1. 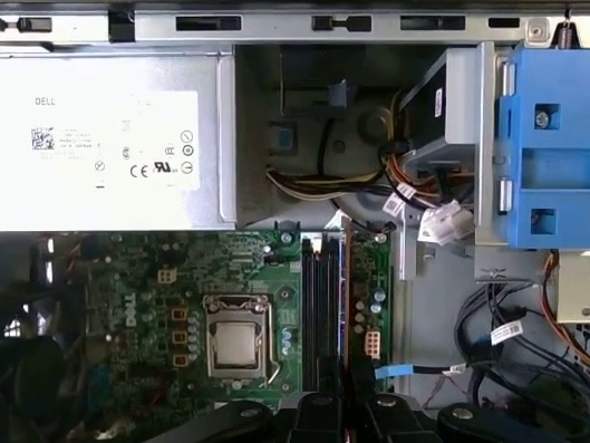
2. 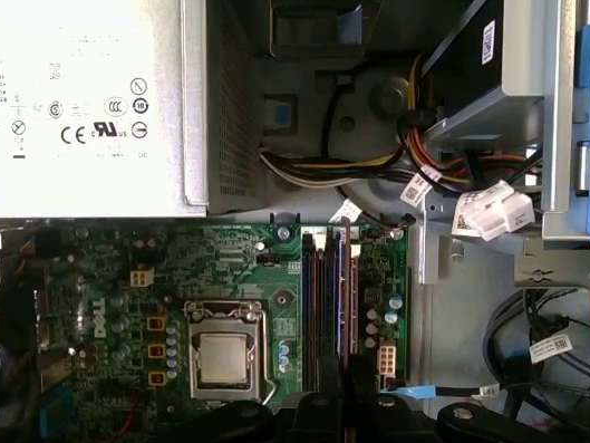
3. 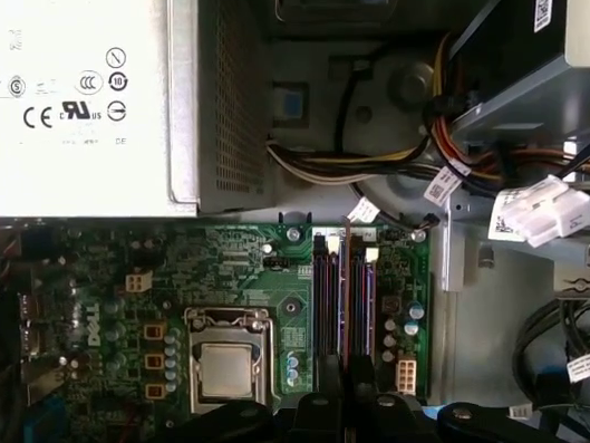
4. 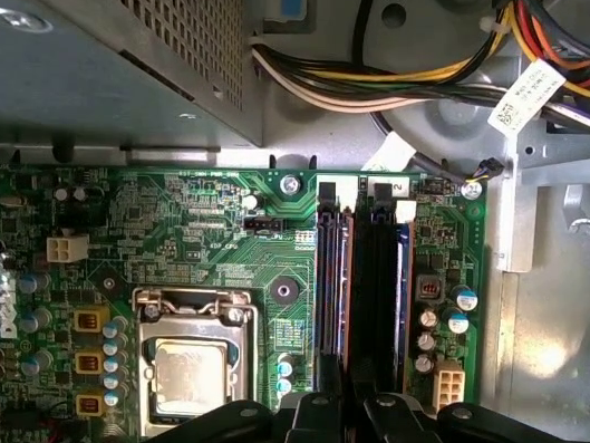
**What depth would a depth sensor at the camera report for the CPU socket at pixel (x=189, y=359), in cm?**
~18.2 centimeters

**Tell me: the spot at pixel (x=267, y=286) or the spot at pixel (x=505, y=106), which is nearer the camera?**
The spot at pixel (x=505, y=106)

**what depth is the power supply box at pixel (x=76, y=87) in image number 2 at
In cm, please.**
~14.2 centimeters

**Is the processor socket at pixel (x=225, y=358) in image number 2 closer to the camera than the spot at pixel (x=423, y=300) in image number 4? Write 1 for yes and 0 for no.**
0

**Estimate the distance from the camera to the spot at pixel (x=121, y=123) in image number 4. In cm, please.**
~13.0 centimeters

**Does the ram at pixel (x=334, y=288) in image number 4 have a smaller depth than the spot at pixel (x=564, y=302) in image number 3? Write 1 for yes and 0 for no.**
1

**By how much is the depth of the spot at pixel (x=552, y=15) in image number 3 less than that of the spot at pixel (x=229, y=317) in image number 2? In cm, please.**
17.1 centimeters

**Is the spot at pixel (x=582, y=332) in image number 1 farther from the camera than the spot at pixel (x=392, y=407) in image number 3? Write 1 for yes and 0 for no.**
1

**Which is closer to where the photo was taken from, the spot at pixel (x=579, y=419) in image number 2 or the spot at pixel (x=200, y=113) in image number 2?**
The spot at pixel (x=200, y=113) in image number 2

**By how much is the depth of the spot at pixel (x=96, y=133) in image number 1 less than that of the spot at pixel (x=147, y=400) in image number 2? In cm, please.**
9.6 centimeters

